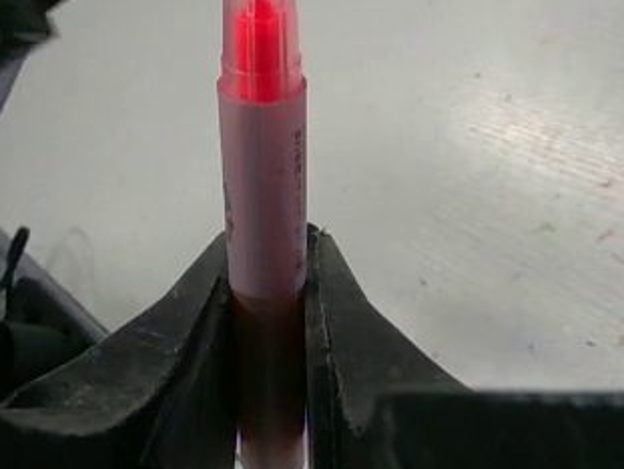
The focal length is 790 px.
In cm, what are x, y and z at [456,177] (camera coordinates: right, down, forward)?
(8.4, -3.4, 46.2)

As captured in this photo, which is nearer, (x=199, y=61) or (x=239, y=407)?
(x=239, y=407)

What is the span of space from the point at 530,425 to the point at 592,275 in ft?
1.290

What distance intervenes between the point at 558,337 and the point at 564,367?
0.015 m

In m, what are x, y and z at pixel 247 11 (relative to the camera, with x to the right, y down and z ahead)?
(-0.007, -0.025, 0.087)

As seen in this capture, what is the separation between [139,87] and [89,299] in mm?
182

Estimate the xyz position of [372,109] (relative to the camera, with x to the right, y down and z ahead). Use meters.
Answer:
(0.039, -0.082, 0.509)

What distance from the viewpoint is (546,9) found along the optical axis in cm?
44.5

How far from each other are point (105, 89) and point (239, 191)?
0.628 meters

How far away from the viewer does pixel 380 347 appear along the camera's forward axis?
0.092 metres

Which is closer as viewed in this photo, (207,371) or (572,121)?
(207,371)

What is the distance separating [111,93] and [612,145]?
0.440m

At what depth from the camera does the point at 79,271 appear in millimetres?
664

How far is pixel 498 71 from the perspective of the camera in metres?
0.457

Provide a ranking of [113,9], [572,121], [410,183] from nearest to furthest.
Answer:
[572,121], [410,183], [113,9]

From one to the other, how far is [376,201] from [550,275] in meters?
0.121

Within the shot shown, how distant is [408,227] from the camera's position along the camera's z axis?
0.476 m

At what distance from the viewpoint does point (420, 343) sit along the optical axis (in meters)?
0.458

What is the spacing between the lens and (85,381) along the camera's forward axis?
0.267 ft

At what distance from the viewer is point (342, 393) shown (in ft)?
0.256

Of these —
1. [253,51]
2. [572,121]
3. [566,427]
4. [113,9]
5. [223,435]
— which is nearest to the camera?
[566,427]

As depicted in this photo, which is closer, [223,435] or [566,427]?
[566,427]

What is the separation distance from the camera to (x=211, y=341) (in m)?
0.098
